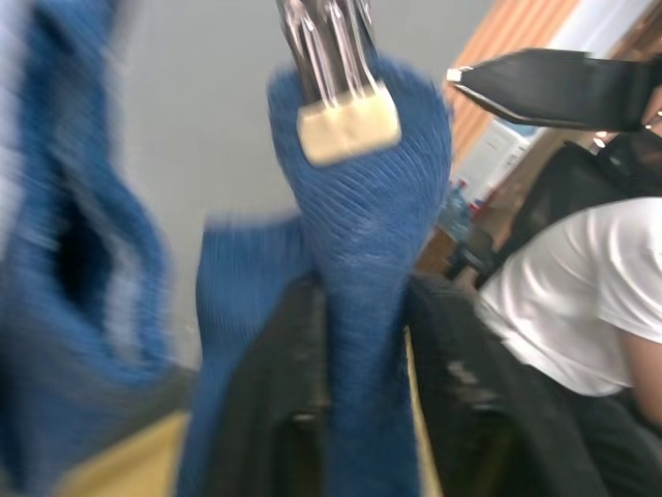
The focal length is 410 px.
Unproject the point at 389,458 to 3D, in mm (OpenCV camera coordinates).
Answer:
(14, 48, 92)

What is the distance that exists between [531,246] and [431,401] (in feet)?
3.129

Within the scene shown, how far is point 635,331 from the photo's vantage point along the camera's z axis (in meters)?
0.722

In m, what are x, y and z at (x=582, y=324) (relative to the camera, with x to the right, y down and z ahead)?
(0.527, 0.160, 0.823)

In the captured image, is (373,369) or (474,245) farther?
(474,245)

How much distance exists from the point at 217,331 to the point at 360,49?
74 mm

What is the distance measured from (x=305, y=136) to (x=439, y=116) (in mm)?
29

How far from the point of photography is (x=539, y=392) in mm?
63

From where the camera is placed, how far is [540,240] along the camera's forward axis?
2.955 feet

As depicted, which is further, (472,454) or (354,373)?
(354,373)

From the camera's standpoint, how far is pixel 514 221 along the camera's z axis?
1.143 metres

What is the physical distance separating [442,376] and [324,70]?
63 mm

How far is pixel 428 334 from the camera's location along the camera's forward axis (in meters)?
0.076

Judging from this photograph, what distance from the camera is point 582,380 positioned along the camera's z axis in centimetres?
82.6

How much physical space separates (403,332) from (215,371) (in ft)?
0.154

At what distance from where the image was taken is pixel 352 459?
3.65 inches

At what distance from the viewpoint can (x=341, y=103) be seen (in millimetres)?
83

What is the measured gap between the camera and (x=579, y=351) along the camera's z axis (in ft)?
2.725

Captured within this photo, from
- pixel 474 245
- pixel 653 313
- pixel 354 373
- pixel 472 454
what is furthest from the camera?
pixel 474 245

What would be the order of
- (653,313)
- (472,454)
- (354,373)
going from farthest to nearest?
(653,313), (354,373), (472,454)

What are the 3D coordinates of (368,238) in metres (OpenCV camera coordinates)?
(0.009, -0.002, 0.085)

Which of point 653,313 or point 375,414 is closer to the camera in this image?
point 375,414
